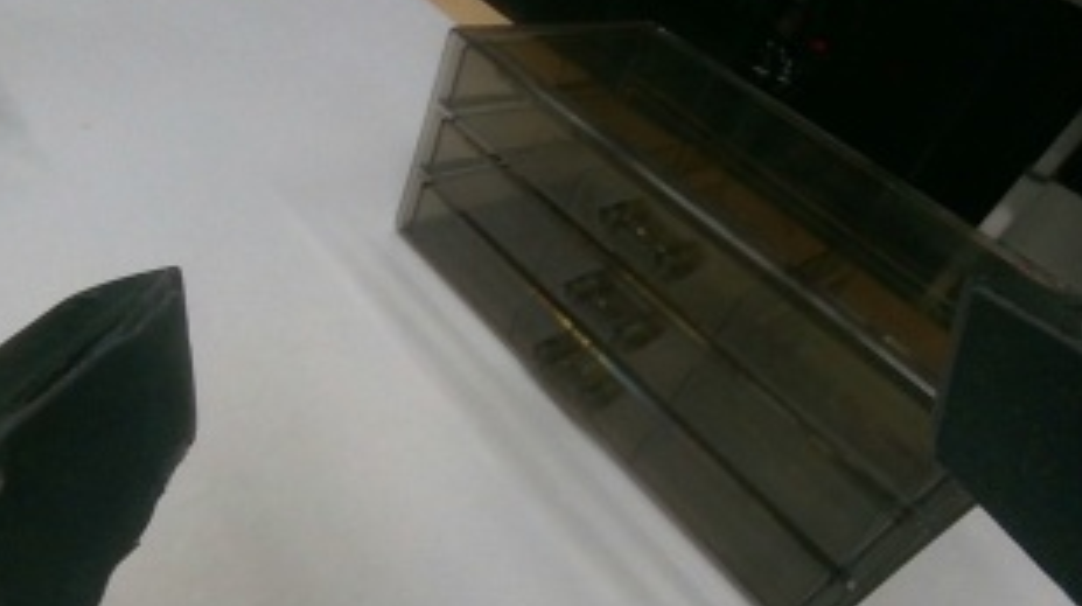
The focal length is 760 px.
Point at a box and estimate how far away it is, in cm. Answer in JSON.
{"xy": [712, 274], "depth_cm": 24.3}
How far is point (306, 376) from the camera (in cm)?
28.0
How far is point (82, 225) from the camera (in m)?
0.305
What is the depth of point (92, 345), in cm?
7.1
